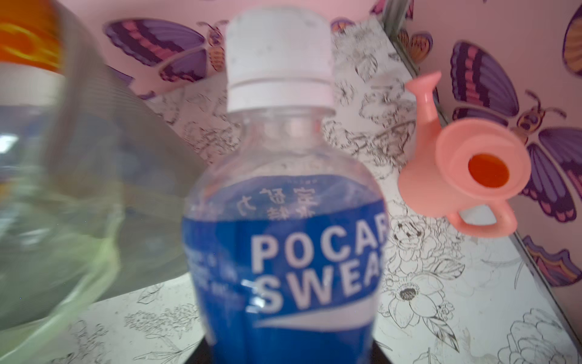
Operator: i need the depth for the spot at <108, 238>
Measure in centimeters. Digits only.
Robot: 15
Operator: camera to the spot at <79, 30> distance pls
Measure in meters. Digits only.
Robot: 0.14
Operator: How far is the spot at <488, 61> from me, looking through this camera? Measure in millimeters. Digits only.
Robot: 311
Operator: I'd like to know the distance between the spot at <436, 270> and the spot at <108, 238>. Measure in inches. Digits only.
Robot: 16
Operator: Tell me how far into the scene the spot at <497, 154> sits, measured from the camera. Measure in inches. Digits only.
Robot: 9
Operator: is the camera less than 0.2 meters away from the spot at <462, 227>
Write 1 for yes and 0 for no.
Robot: 0
